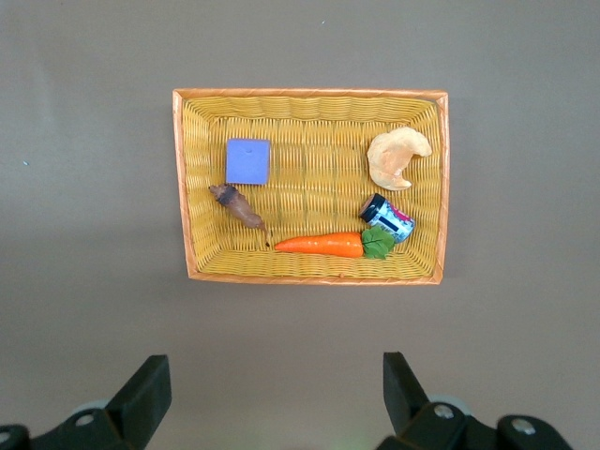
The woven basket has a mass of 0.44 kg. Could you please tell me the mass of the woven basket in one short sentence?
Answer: The woven basket has a mass of 0.44 kg.
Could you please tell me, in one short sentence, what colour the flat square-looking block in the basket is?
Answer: The block is blue.
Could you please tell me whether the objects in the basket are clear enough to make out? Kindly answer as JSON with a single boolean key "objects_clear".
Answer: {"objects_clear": true}
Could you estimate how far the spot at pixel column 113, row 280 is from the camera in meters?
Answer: Looks like 0.625 metres.
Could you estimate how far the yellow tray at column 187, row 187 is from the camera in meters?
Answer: 0.536 metres or so.
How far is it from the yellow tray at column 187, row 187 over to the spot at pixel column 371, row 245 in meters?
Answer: approx 0.295 metres
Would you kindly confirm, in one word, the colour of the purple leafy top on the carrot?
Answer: Green
